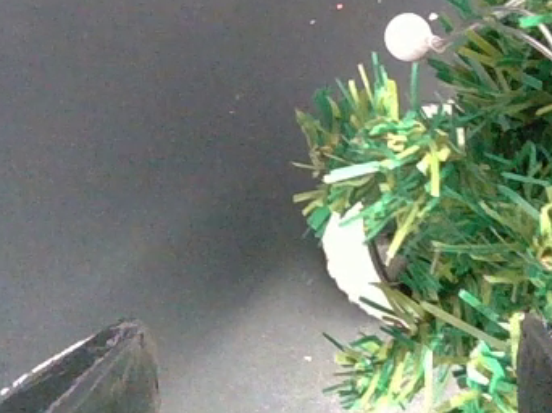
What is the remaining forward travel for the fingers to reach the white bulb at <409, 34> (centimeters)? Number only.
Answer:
13.2
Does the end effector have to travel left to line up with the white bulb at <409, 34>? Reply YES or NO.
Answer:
NO
